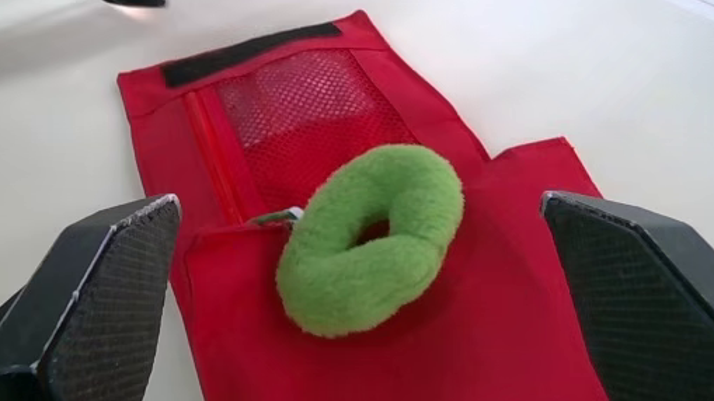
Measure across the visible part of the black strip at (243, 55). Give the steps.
Actual size: about 12.4 cm
Opposite edges: (164, 77), (339, 29)
Size in the image = sqrt((339 - 164)^2 + (77 - 29)^2) = 181 px
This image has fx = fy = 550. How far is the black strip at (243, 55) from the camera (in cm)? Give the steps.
Distance = focal length * actual size / size in the image = 550 * 12.4 / 181 = 37.7 cm
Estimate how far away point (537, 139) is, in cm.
30.3
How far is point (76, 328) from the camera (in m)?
0.063
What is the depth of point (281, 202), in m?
0.273
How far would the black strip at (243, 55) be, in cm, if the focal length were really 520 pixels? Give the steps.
Distance = focal length * actual size / size in the image = 520 * 12.4 / 181 = 35.6 cm
